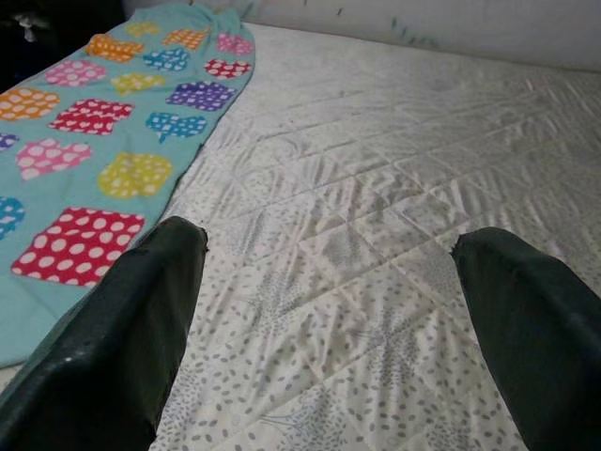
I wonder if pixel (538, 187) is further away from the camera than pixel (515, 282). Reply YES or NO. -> YES.
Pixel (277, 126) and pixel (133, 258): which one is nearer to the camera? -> pixel (133, 258)
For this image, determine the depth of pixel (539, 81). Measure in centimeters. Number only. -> 111.5
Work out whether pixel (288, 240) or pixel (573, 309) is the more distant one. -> pixel (288, 240)
